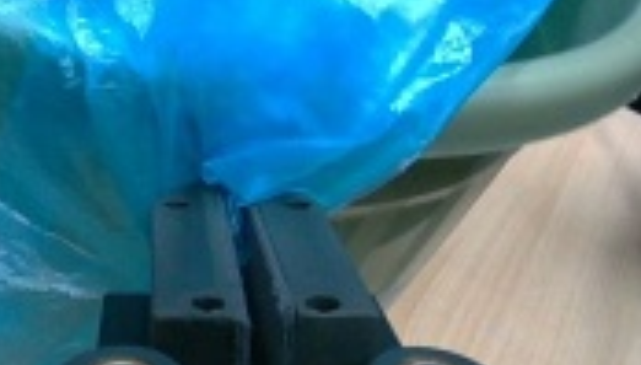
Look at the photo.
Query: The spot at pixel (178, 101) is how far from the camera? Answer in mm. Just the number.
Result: 101
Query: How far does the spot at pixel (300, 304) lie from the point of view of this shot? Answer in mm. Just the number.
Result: 80
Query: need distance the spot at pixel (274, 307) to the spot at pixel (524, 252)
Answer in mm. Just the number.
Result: 363
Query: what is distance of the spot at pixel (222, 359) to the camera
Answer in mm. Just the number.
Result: 77
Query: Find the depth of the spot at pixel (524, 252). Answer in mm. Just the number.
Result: 429
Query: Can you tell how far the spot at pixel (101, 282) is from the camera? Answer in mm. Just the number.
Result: 116
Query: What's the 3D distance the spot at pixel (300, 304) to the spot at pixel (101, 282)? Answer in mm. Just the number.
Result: 47
